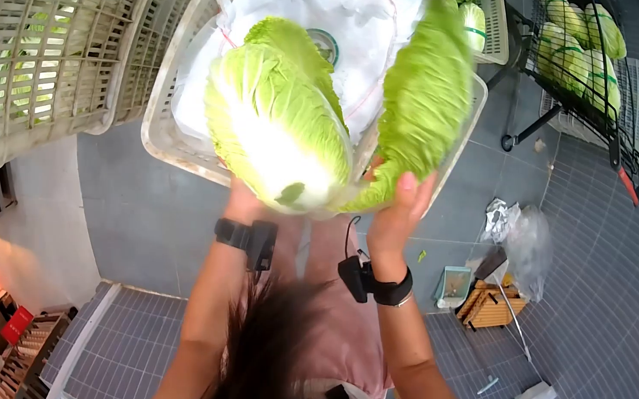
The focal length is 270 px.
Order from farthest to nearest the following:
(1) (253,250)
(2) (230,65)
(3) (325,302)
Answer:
(3) (325,302)
(1) (253,250)
(2) (230,65)

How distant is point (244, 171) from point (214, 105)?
81 mm

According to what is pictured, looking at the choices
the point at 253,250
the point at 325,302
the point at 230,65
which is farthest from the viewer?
the point at 325,302

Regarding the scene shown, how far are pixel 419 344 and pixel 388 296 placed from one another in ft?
0.351

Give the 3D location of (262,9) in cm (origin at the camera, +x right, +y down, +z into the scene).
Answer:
(-9.5, -34.2, 37.9)

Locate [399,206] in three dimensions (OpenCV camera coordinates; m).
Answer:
(0.075, 0.006, 0.242)

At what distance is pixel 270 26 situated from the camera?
0.303 metres

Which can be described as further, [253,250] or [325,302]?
[325,302]

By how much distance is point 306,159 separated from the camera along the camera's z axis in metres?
0.252

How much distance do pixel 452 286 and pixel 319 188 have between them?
1.811 meters

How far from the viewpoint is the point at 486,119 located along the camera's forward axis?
1275mm

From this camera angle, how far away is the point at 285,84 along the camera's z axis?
233mm

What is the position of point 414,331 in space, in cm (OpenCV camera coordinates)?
(13.5, 18.1, 31.9)

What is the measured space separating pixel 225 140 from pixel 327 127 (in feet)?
0.354

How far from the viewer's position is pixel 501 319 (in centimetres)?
159.8

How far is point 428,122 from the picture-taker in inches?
7.07

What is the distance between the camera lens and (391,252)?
0.283 meters

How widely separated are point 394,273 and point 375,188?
0.380ft

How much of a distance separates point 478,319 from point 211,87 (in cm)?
217.2

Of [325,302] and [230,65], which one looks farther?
[325,302]

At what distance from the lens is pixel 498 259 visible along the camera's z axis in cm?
148.5

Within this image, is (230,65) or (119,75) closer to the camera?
(230,65)

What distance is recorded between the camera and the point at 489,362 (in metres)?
1.282
